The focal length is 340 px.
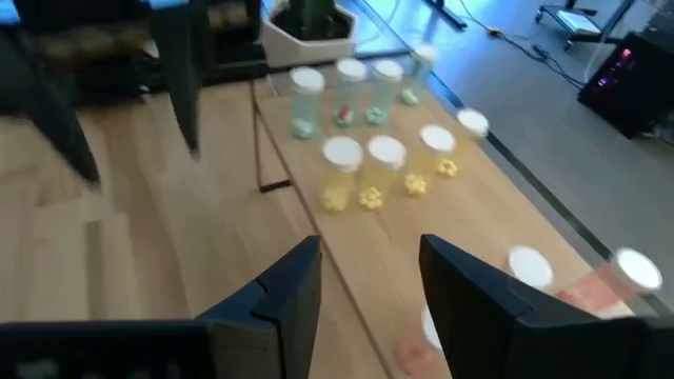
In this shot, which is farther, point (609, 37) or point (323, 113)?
point (609, 37)

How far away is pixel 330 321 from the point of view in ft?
1.198

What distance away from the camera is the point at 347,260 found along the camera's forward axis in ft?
0.821

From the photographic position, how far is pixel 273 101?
0.348 metres

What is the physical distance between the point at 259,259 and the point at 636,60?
8.588 ft

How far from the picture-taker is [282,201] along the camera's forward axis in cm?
45.2

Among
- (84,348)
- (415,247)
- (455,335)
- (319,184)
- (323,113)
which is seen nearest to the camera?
(84,348)

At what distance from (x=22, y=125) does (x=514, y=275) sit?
24.04 inches

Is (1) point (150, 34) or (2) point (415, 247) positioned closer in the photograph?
(1) point (150, 34)

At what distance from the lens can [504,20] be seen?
2955mm

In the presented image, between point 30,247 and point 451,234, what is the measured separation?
433 millimetres

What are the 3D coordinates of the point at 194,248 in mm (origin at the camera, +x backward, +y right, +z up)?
(-391, -172, -69)

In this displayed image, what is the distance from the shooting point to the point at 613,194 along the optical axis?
181.6cm

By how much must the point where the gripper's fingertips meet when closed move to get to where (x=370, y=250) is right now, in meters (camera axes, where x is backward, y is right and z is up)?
(-0.150, 0.009, -0.028)

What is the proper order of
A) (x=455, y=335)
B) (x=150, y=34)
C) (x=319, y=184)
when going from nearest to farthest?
1. (x=455, y=335)
2. (x=150, y=34)
3. (x=319, y=184)

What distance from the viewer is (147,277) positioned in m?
0.362

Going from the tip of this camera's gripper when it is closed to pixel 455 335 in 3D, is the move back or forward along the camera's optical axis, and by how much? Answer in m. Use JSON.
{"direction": "back", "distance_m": 0.028}

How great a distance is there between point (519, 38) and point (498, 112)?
112.1 centimetres

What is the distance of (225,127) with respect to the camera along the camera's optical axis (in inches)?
20.40

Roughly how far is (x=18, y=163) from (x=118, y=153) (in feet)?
0.360

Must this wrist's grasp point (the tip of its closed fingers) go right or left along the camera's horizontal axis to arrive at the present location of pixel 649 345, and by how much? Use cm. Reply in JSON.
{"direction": "right", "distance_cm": 2.2}

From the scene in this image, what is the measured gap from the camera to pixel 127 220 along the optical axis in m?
0.399

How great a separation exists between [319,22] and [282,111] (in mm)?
196

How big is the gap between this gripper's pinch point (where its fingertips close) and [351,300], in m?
0.142

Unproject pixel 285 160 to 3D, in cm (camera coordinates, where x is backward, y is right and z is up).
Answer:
(-30.2, -5.1, 2.5)

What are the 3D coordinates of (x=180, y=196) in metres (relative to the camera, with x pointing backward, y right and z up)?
(-0.431, -0.207, -0.009)

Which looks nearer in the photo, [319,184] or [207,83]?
[319,184]
